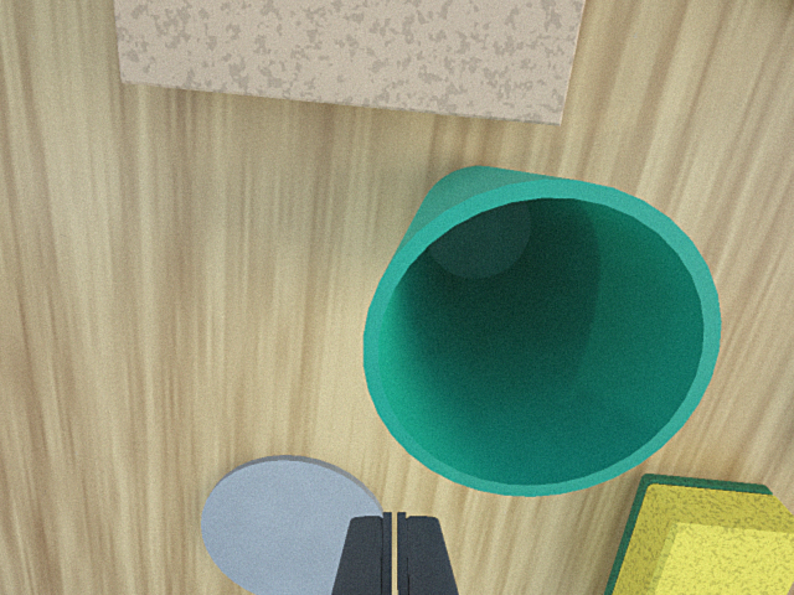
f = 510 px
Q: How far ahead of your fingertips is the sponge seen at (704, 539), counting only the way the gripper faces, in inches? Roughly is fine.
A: 3 inches.
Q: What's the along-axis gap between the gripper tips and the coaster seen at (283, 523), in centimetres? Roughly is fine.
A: 12 centimetres.
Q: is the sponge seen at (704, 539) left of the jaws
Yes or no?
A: No.
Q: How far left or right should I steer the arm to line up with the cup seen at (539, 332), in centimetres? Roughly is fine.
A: 4 centimetres to the right.
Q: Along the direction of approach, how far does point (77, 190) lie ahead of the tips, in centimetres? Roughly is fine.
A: 13 centimetres.
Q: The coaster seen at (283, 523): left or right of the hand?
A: Left.
